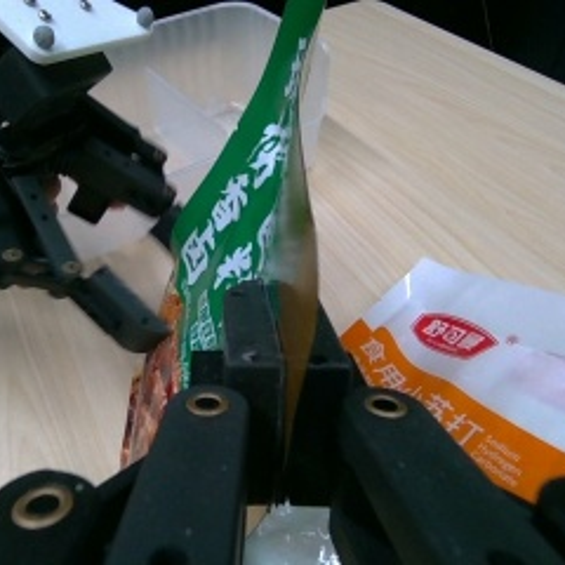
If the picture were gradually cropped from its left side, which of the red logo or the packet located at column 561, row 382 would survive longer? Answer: the packet
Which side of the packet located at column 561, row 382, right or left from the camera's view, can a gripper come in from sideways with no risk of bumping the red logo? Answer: right
